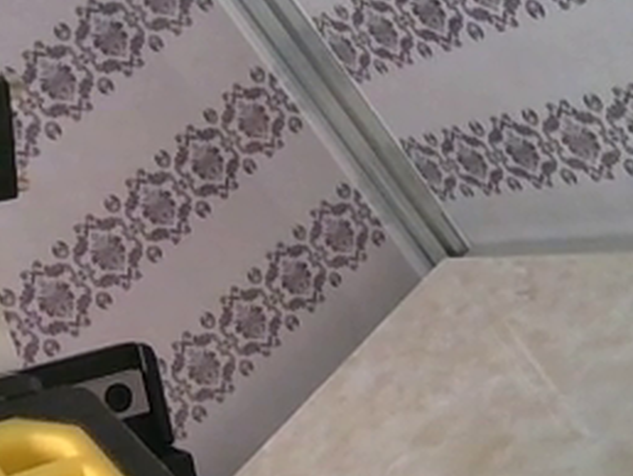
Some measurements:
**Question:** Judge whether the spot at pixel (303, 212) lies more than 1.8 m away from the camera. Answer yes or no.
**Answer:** no

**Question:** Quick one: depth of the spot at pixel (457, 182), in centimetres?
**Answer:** about 88 cm

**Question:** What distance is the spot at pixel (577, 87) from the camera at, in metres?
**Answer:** about 0.71 m

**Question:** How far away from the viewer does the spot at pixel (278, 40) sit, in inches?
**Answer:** about 34 in

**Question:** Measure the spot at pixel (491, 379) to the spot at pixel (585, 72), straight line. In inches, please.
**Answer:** about 8 in

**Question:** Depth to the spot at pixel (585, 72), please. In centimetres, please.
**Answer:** about 70 cm

